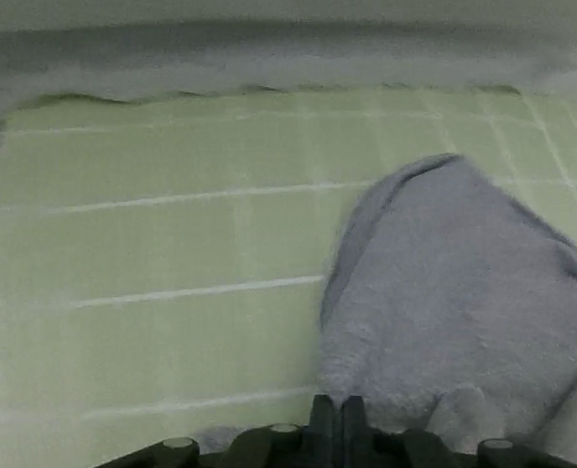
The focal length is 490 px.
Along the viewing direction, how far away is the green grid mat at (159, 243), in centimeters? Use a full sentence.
Along the camera's viewing axis, the green grid mat at (159, 243) is 19.1cm out.
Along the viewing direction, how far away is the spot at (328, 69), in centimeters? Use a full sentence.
Along the camera's viewing axis, the spot at (328, 69) is 24.2cm out.
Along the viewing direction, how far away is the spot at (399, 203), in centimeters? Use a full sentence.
Along the camera's viewing axis, the spot at (399, 203) is 20.1cm out.
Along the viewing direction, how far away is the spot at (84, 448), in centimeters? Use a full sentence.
Along the camera's viewing axis, the spot at (84, 448) is 15.0cm out.
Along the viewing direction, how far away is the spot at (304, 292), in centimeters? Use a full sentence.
Along the camera's viewing axis, the spot at (304, 292) is 18.7cm out.
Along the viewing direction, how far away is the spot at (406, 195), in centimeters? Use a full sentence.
Along the camera's viewing axis, the spot at (406, 195) is 20.4cm out.
